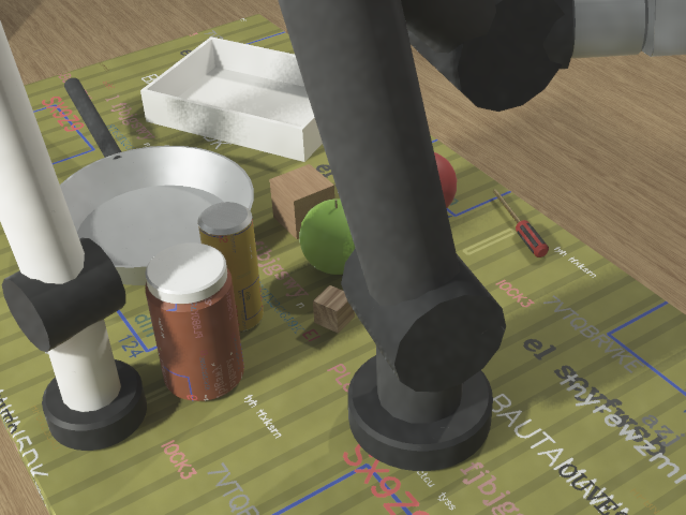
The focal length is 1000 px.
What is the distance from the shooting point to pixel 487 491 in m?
0.865

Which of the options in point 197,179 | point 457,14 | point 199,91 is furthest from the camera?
point 199,91

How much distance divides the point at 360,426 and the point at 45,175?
1.131 feet

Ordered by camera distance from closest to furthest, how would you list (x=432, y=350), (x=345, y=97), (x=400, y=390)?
(x=345, y=97), (x=432, y=350), (x=400, y=390)

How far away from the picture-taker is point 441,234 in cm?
76.1

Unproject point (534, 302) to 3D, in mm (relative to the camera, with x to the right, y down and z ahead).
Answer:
(202, 47, 1056)

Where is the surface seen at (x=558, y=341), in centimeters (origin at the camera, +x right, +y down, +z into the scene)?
(21.8, 8.5, 100.8)

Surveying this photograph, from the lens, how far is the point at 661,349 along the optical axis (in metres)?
0.994

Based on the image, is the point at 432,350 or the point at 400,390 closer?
the point at 432,350

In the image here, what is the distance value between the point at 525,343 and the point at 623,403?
0.381ft

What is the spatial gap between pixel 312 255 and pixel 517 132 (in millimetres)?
1734

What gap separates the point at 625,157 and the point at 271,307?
1.745m

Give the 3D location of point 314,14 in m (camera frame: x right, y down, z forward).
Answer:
(-0.018, -0.150, 0.617)

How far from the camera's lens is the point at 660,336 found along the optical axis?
1008 mm

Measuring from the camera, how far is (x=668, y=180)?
2491 millimetres

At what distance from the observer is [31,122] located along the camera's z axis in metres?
0.773

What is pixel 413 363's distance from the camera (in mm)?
801

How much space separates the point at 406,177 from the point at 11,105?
304mm

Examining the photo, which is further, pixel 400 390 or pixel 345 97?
pixel 400 390

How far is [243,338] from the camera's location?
3.376 feet

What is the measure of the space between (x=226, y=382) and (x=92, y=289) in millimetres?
179

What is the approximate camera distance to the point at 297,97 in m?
1.409
